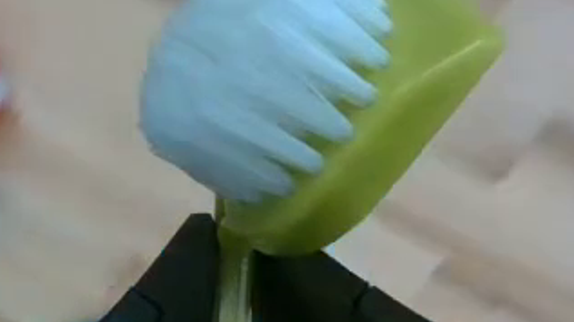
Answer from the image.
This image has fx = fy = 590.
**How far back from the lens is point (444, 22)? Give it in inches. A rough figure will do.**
Around 3 inches

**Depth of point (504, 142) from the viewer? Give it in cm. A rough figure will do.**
Around 30 centimeters

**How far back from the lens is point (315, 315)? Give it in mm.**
Around 70 millimeters

